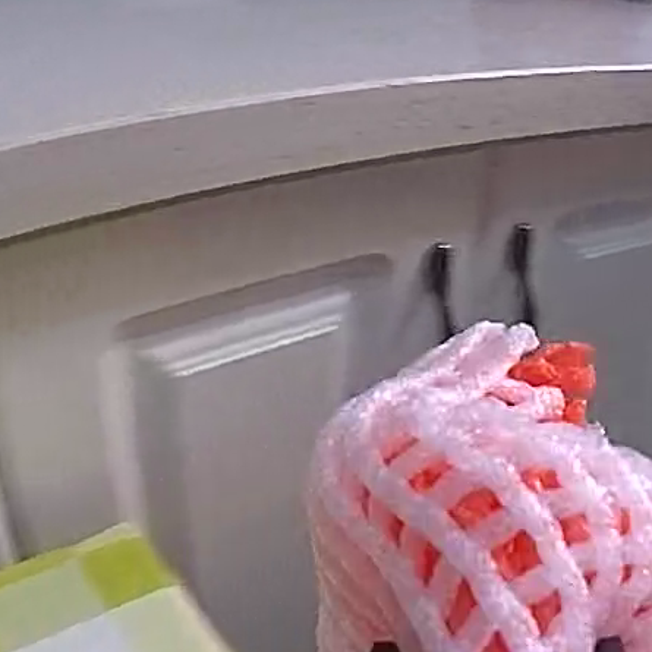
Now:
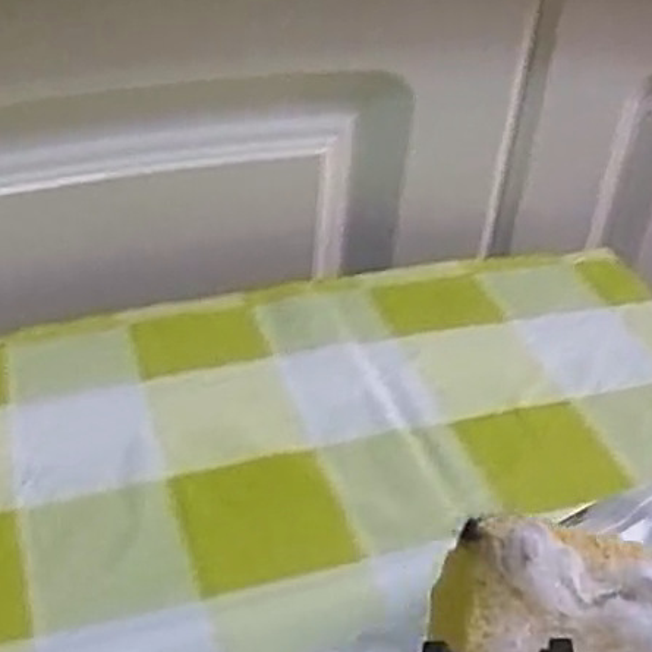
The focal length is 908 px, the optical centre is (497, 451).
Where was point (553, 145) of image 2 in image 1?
[34, 432]
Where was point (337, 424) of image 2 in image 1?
out of view
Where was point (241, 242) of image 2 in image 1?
out of view
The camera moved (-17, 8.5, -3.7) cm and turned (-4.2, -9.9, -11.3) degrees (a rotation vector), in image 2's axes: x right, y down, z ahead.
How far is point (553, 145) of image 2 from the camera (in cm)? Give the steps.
In image 1: (34, 432)
Lens distortion: too large to triangulate
Estimated depth ≈ 45.5 cm
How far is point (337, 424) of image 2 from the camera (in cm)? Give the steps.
In image 1: out of view, so can't triangulate
Estimated depth ≈ 34.9 cm
